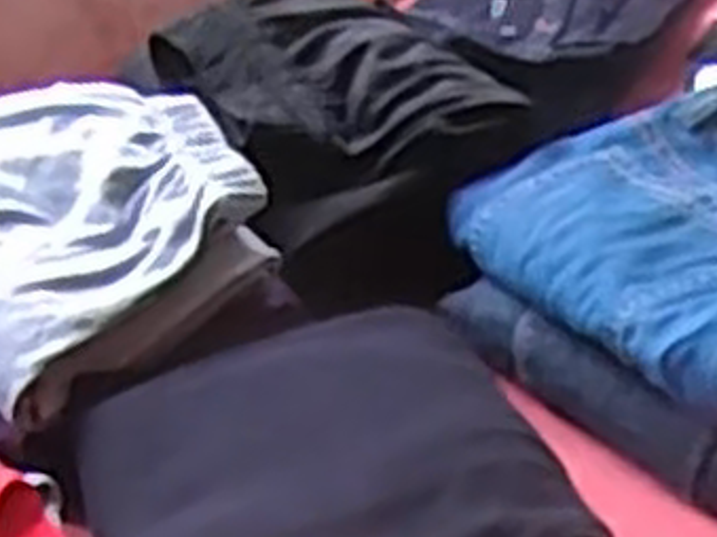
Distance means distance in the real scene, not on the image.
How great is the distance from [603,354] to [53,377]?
0.281 m

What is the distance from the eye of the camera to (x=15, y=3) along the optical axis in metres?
1.310

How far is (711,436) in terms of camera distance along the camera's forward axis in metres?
0.799

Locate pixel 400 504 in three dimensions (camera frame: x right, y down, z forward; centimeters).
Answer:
(1.8, 10.4, 72.3)

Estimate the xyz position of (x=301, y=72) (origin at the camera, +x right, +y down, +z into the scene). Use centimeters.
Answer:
(-3.5, -12.0, 100.5)

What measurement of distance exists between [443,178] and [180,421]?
9.65 inches

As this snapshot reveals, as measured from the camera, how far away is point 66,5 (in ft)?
4.380

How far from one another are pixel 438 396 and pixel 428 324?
70mm

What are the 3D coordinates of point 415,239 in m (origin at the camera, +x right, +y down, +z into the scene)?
(0.032, -0.016, 0.939)

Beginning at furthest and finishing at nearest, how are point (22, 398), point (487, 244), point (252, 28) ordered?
point (252, 28) → point (487, 244) → point (22, 398)

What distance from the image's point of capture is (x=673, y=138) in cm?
96.1

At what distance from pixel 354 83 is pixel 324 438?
10.46 inches

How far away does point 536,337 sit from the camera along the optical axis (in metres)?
0.878

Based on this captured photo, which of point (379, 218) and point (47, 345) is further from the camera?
point (379, 218)

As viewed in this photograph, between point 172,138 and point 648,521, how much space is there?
32.7cm

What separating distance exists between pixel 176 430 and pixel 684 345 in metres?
0.241

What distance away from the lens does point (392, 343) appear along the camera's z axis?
2.718 ft

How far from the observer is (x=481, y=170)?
95.2cm

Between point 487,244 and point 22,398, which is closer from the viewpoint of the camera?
point 22,398

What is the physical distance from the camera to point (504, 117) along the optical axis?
0.960 m

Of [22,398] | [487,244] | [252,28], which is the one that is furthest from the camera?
[252,28]

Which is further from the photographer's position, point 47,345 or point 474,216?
point 474,216

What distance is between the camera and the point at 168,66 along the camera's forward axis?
104.4 centimetres
